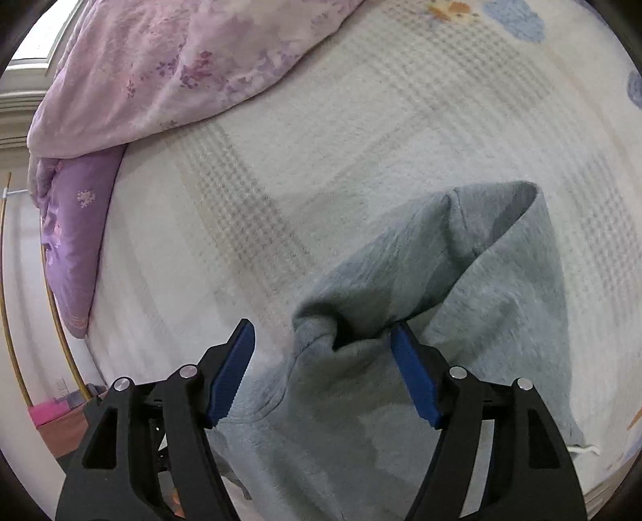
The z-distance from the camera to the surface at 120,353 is 41 centimeters.
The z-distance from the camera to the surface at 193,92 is 17 centimeters.
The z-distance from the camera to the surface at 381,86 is 13 centimeters.
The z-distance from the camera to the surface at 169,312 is 27 centimeters.
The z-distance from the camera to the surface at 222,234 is 21 centimeters.
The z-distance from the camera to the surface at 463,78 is 11 centimeters.
